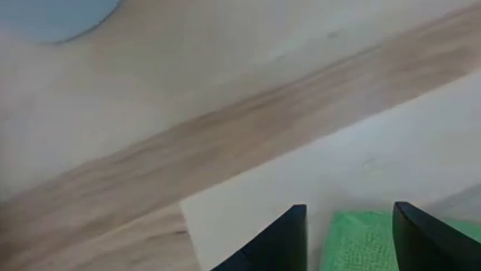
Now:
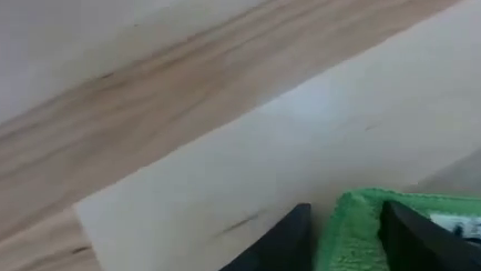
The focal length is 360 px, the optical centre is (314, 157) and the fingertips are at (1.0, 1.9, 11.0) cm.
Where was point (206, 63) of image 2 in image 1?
[276, 113]
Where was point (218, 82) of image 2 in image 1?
[284, 126]
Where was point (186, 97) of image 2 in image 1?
[260, 135]
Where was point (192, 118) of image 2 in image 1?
[263, 149]
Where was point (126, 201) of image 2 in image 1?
[214, 204]
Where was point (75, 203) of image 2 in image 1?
[181, 202]
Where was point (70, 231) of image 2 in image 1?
[177, 219]
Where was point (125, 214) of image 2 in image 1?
[212, 213]
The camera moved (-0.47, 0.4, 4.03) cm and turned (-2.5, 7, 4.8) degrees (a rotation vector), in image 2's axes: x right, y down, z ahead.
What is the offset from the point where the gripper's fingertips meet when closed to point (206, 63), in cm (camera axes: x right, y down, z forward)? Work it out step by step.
Match in image 1: (276, 113)
Lens distortion: small
Corrected for the turn = (276, 113) rotated by (2.5, -7, -4.8) degrees = (226, 101)
Shift in y = 101 - 63 = 38 px
Pixels from centre = 101 - 157 = -56 px
Depth = (focal length * move down - pixels from centre * move ahead) / shift = (360 * 0.4 - (-56) * 4.03) / 38 = (144 - (-225.68)) / 38 = 369.68 / 38 = 9.7 cm
Right of the camera = (x - centre x) * depth / focal length = (206 - 314) * 9.7 / 360 = -2.9 cm
Down from the camera = (y - centre y) * depth / focal length = (63 - 157) * 9.7 / 360 = -2.5 cm
From the fingertips = (right, down, depth) - fingertips = (-2.9, -2.5, 9.7) - (1.0, 1.9, 11.0) = (-3.9, -4.4, -1.3) cm
Would closing now pinch that exact spot? no
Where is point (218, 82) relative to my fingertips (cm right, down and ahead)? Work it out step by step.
Match in image 1: (284, 126)
Lens distortion: small
Corrected for the turn = (284, 126) rotated by (2.5, -7, -4.8) degrees = (236, 114)
Shift in y = 114 - 82 = 32 px
Pixels from centre = 114 - 157 = -43 px
Depth = (focal length * move down - pixels from centre * move ahead) / shift = (360 * 0.4 - (-43) * 4.03) / 32 = (144 - (-173.29)) / 32 = 317.29 / 32 = 9.9 cm
Right of the camera = (x - centre x) * depth / focal length = (218 - 314) * 9.9 / 360 = -2.6 cm
Down from the camera = (y - centre y) * depth / focal length = (82 - 157) * 9.9 / 360 = -2.1 cm
From the fingertips = (right, down, depth) - fingertips = (-2.6, -2.1, 9.9) - (1.0, 1.9, 11.0) = (-3.6, -4.0, -1.1) cm
Would closing now pinch that exact spot? no
